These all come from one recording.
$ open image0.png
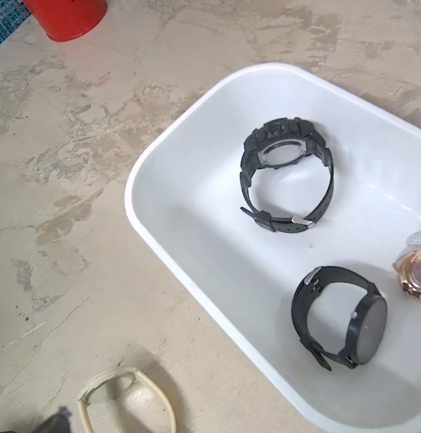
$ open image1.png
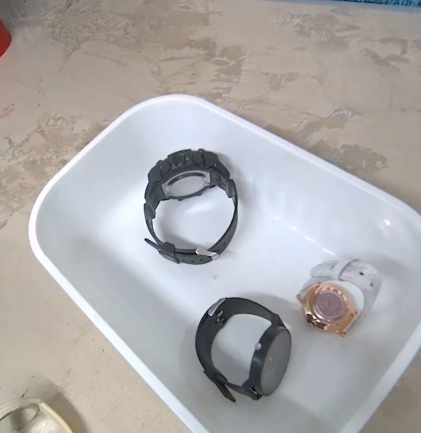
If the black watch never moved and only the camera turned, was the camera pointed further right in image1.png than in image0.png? yes
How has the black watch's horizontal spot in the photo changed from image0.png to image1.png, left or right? left
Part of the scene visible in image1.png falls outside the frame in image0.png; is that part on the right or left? right
